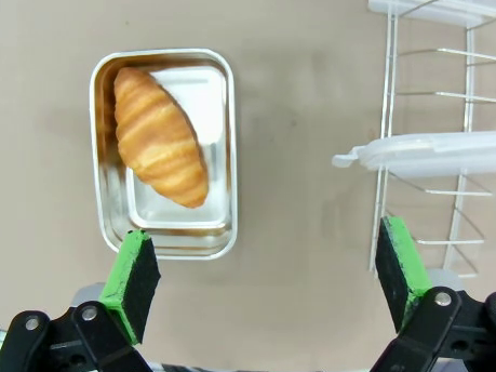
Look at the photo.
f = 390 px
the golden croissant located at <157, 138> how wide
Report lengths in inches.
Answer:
2.8
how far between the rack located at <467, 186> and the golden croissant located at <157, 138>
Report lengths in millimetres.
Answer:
322
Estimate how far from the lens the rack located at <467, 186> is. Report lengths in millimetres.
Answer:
385
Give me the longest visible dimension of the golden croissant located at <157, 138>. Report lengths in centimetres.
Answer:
13.2
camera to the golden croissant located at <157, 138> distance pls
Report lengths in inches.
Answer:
13.2
